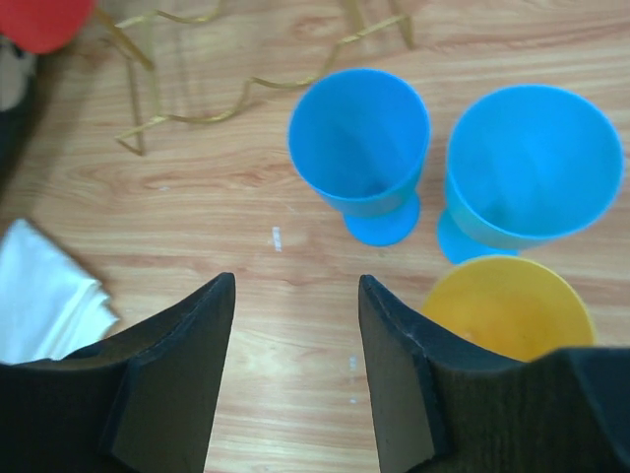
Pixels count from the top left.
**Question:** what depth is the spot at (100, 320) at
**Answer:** 16.2 in.

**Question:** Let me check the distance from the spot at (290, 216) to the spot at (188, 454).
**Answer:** 12.3 in.

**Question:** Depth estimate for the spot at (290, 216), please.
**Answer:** 15.7 in.

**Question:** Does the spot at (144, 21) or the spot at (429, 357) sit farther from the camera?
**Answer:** The spot at (144, 21).

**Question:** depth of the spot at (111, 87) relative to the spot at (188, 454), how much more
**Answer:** 16.1 in.

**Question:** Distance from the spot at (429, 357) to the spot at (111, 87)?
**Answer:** 22.2 in.

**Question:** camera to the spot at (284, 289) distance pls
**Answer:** 15.1 in.

